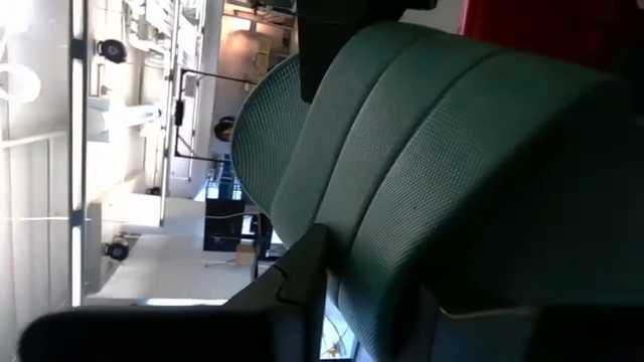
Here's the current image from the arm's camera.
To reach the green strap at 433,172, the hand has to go right.
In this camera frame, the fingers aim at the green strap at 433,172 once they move up.
